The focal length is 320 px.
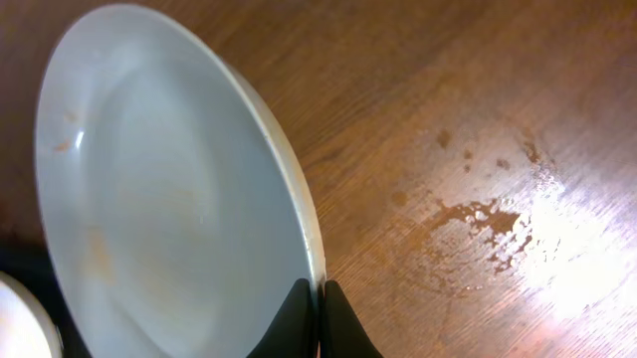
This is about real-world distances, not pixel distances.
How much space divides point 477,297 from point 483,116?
15.2 cm

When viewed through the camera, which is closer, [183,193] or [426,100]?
[183,193]

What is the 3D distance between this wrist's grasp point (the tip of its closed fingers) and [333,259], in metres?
0.181

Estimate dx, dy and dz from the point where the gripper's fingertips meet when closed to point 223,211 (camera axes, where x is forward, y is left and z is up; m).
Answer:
(0.032, 0.036, 0.022)

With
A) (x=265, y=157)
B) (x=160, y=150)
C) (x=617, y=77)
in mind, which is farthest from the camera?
(x=617, y=77)

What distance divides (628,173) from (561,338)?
148 mm

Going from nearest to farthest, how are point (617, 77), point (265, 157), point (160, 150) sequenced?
point (265, 157), point (160, 150), point (617, 77)

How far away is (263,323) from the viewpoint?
0.431 feet

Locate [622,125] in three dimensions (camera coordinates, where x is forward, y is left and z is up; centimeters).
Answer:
(26.3, -25.2, 4.3)

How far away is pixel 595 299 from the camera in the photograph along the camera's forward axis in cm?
26.8

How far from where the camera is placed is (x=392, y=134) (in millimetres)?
269

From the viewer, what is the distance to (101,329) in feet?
0.519

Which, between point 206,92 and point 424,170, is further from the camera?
point 424,170

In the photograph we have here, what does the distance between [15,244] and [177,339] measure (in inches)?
9.30

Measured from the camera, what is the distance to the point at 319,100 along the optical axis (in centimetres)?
27.0

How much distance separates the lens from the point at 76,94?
0.142 metres

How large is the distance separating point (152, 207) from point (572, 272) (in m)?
0.320

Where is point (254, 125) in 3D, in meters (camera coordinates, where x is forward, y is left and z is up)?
(0.109, 0.021, 0.018)

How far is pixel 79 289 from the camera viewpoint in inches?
6.29

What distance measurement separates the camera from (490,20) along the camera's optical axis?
264 millimetres

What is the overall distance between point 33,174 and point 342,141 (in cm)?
27.2

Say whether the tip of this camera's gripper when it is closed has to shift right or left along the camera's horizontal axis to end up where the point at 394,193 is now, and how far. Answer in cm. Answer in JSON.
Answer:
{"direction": "right", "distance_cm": 6.6}

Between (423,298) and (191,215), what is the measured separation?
216 millimetres

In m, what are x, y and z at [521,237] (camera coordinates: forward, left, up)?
(0.268, -0.172, -0.050)

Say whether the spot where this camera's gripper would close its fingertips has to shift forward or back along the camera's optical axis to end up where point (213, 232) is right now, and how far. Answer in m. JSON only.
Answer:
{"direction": "forward", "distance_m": 0.036}

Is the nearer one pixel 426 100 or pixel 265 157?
pixel 265 157

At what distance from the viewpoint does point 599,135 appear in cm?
26.4
